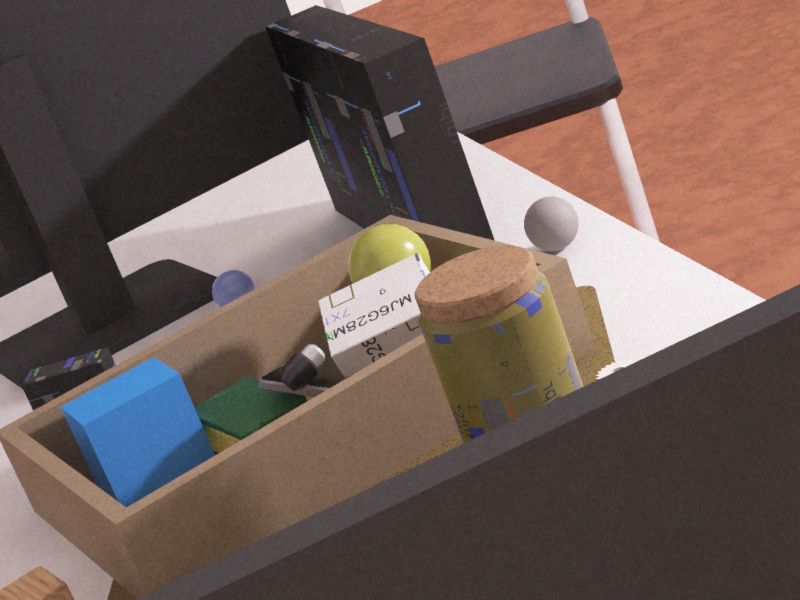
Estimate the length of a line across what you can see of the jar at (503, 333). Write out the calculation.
True size: about 8.5 cm
Edge pixels: (433, 360), (558, 313)
Size in the image = sqrt((558 - 433)^2 + (360 - 313)^2) = 134 px
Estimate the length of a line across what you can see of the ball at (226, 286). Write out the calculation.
True size: about 3.7 cm
Edge pixels: (213, 294), (248, 275)
Size in the image = sqrt((248 - 213)^2 + (294 - 275)^2) = 40 px
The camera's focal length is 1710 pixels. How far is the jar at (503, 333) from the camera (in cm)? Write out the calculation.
Distance from the camera = focal length * true size / size in the image = 1710 * 8.5 / 134 = 108.5 cm
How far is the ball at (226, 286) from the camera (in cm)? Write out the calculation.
Distance from the camera = focal length * true size / size in the image = 1710 * 3.7 / 40 = 158.2 cm
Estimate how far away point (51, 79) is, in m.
1.62
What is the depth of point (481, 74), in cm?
275.1
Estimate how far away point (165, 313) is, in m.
1.64
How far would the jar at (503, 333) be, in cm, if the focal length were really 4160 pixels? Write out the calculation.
Distance from the camera = focal length * true size / size in the image = 4160 * 8.5 / 134 = 263.9 cm
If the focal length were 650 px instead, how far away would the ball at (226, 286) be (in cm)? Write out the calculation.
Distance from the camera = focal length * true size / size in the image = 650 * 3.7 / 40 = 60.1 cm
